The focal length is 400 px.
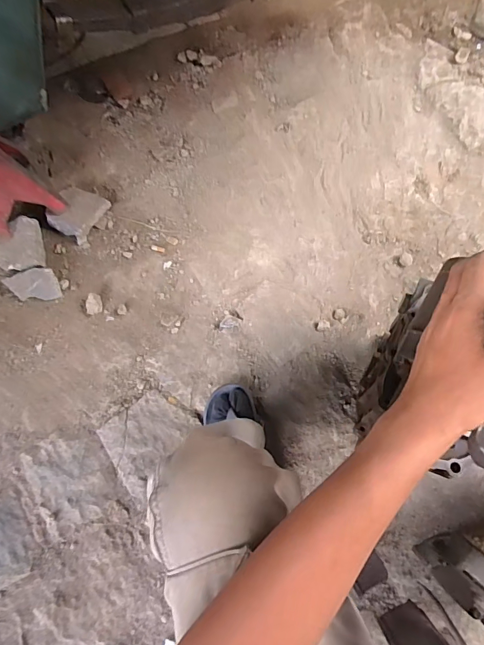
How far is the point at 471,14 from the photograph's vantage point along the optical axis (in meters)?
1.09

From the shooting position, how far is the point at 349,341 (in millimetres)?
826

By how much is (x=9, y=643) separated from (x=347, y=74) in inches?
53.22

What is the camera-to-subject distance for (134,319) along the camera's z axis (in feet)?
2.87

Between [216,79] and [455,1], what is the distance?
0.69 meters

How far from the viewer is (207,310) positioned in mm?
870

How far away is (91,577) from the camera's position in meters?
0.71

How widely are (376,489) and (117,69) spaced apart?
44.77 inches

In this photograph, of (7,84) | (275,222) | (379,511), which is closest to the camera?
(379,511)

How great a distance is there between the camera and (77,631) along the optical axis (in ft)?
2.22

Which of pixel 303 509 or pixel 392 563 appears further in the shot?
pixel 392 563

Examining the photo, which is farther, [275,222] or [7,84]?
[275,222]

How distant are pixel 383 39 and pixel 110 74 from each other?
67.9cm

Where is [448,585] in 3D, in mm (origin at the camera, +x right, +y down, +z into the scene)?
(291, 372, 523)

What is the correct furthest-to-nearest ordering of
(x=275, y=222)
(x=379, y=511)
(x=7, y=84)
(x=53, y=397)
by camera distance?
1. (x=275, y=222)
2. (x=53, y=397)
3. (x=7, y=84)
4. (x=379, y=511)

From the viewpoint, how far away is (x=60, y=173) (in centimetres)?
96.1

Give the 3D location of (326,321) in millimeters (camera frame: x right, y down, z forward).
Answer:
(179, 2, 832)

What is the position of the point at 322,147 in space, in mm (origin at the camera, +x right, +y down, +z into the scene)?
(195, -405, 969)

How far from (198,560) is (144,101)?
1.02 m

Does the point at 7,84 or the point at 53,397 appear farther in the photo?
the point at 53,397

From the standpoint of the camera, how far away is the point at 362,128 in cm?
98.4

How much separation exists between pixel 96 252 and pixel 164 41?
56.8cm

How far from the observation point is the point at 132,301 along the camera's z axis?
88.6cm
